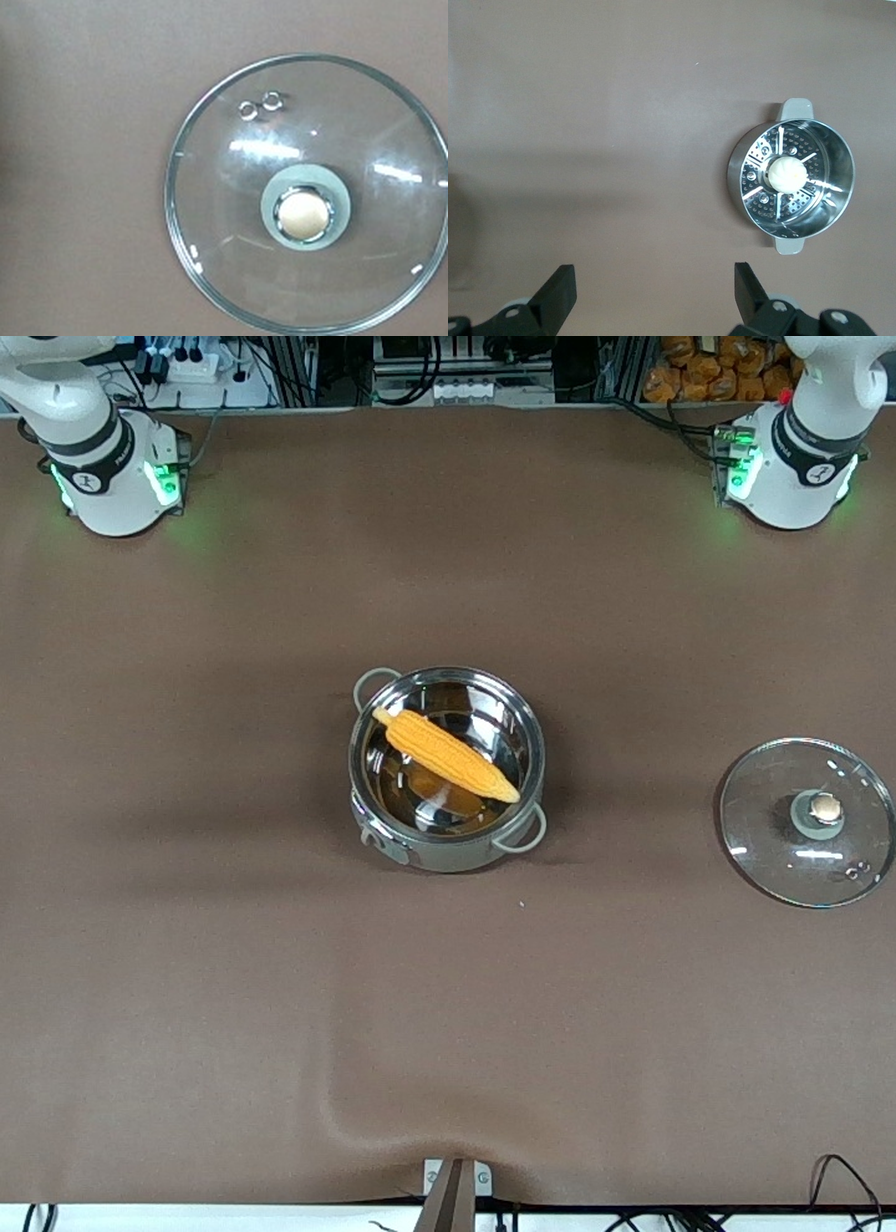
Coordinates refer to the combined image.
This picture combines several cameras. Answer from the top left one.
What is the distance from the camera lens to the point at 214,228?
1.907ft

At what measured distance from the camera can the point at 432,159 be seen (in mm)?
542

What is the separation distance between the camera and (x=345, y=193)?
52.3 cm

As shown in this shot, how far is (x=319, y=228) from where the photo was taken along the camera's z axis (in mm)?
505

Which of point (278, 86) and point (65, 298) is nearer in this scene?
point (278, 86)

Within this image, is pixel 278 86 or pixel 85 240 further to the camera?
pixel 85 240

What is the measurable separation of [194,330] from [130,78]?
0.22m

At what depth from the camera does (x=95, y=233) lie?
60.0 centimetres

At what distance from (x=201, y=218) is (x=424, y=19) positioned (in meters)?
0.24

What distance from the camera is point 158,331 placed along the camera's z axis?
0.60 m

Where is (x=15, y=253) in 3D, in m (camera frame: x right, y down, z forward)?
(-0.181, 0.075, 0.614)

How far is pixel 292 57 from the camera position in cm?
54.7

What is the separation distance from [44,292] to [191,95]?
8.69 inches

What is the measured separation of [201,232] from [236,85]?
128mm

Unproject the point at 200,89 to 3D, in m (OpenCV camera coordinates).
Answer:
(-0.018, -0.063, 0.565)

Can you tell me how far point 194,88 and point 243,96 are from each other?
41mm

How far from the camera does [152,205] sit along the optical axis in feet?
1.93

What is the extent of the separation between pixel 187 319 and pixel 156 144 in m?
0.16

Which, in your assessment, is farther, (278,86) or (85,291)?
(85,291)

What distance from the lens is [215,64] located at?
1.836 feet

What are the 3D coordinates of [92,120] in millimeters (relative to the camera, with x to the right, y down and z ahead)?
(-108, -40, 584)
